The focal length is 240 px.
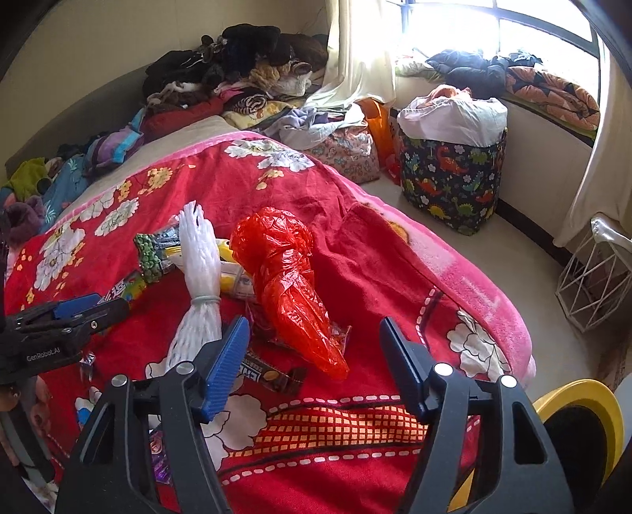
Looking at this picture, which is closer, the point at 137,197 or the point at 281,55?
the point at 137,197

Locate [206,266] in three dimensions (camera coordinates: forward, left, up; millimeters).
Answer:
(167, 80, -5)

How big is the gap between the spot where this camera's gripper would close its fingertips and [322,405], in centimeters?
6.0

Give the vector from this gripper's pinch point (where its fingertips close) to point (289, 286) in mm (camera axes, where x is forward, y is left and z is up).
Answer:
(16, 16, 21)

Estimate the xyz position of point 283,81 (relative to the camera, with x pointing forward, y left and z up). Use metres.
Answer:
(1.246, 0.198, 1.149)

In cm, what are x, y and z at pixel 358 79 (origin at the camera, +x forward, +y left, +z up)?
(122.8, -28.3, 115.8)

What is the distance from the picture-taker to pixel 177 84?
1.042 meters

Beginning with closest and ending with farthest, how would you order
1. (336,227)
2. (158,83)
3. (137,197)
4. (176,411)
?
(176,411) < (336,227) < (137,197) < (158,83)

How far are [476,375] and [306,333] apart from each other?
0.465 ft

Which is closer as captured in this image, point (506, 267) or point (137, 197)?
point (137, 197)

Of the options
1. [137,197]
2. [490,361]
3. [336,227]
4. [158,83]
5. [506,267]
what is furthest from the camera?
[158,83]

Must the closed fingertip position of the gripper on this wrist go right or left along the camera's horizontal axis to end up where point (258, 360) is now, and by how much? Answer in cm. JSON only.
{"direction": "left", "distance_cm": 3.7}

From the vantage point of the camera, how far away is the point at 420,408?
62 mm

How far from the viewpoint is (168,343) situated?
173 millimetres

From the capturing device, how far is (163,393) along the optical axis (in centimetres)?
5.9

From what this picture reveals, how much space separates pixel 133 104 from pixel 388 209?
6.090ft

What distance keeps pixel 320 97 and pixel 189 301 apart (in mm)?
1520

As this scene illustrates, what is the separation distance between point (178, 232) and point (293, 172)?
20.4cm

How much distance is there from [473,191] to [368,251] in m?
0.909

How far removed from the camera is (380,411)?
133 mm

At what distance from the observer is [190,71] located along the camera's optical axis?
1058 millimetres

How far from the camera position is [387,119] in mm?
1298

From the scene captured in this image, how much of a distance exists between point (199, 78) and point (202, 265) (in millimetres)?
1643

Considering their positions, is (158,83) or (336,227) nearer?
(336,227)

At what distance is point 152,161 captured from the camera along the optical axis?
2.374ft

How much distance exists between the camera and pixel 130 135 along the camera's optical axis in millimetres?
872

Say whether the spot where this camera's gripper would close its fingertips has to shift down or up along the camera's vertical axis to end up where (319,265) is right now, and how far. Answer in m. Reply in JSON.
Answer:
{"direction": "up", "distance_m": 0.032}
